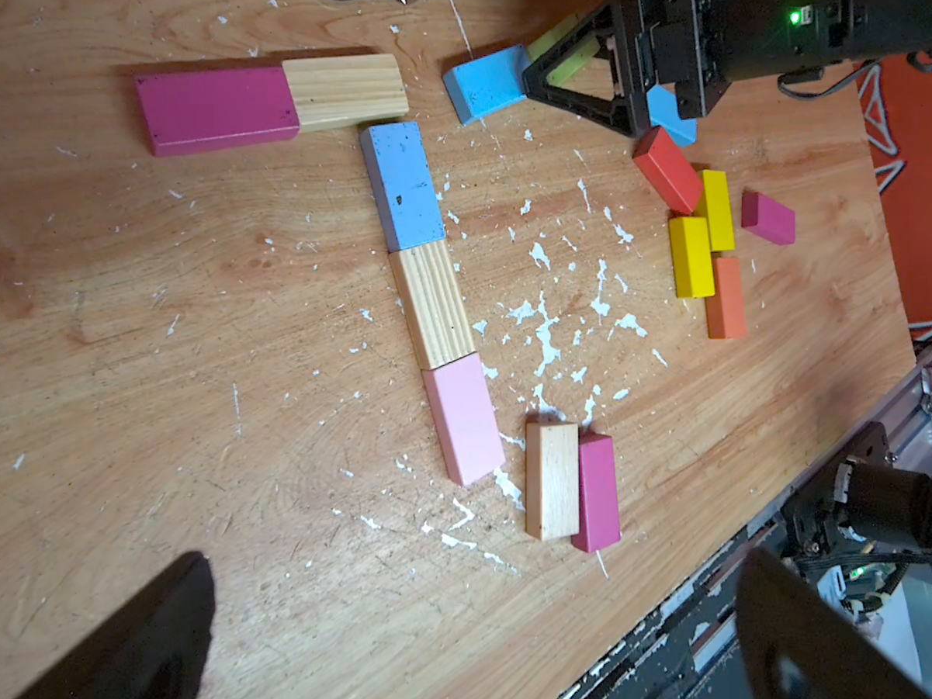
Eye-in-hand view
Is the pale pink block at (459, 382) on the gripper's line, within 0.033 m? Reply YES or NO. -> NO
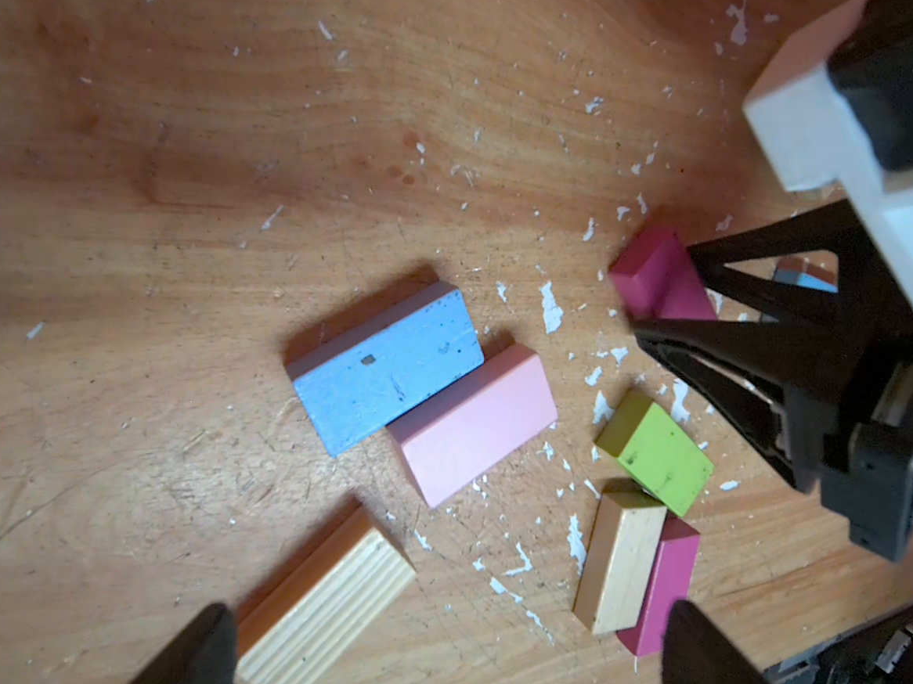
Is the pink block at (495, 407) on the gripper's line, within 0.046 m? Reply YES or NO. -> YES
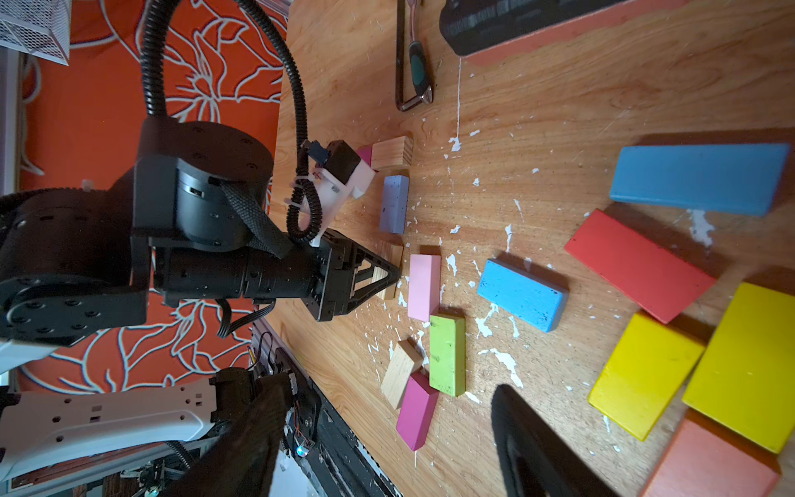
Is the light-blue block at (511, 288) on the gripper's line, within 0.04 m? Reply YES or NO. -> NO
